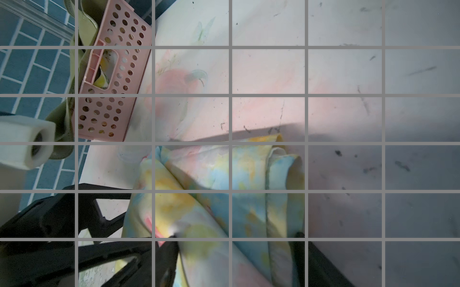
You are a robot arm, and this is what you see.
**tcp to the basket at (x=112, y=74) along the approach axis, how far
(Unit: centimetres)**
26.4 centimetres

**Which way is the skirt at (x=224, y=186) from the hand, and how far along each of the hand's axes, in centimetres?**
left by 0.5 centimetres / up by 1.8 centimetres / forward by 2.5 centimetres

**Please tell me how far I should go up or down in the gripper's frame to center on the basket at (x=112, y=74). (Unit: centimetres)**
up by 7.0 centimetres

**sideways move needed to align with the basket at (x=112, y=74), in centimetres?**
left by 22.0 centimetres

